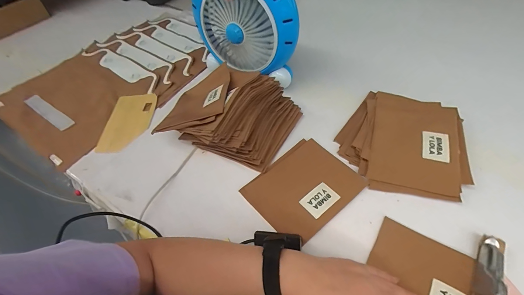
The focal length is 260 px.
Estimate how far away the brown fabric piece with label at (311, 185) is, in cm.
46.9
